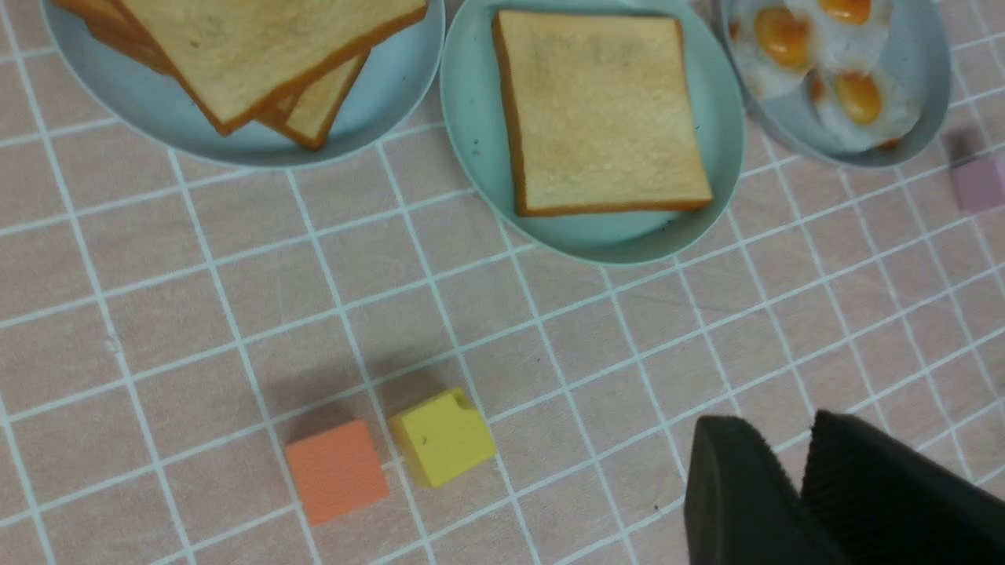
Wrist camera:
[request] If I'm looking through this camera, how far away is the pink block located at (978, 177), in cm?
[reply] I'd estimate 55.8 centimetres.
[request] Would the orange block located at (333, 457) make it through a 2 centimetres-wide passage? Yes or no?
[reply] no
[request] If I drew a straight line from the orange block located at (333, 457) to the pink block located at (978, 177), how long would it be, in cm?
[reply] Roughly 53.4 centimetres in a straight line.
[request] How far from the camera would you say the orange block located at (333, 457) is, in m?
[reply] 0.315 metres, roughly.
